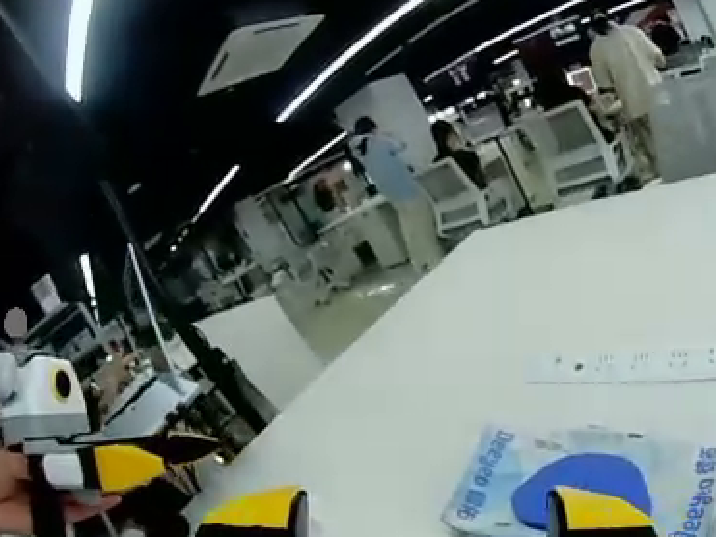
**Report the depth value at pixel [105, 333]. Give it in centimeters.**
About 422.0 centimeters.

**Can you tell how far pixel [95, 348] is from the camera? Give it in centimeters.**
About 413.0 centimeters.

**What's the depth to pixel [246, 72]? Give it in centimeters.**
About 324.7 centimeters.

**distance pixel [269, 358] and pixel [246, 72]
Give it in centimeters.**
About 255.9 centimeters.

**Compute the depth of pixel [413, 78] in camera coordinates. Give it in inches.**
About 213.0 inches.

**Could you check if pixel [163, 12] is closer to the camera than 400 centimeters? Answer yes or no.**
Yes.

